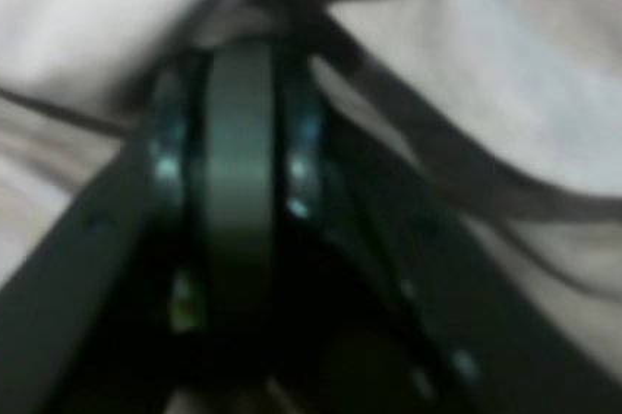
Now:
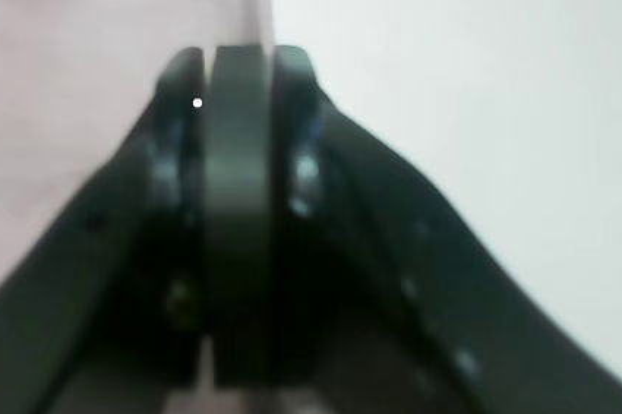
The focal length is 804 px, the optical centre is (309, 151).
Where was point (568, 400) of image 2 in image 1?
on the gripper
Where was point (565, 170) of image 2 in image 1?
out of view
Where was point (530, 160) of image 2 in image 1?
out of view
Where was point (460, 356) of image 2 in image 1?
on the gripper
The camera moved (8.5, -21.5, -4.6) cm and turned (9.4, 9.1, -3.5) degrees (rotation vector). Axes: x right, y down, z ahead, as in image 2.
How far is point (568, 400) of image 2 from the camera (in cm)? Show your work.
Same point in image 1: it moves with the camera, so can't triangulate
Depth by eye ≈ 6.2 cm
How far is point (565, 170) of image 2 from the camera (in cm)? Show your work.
Same point in image 1: out of view, so can't triangulate
Depth by eye ≈ 21.4 cm
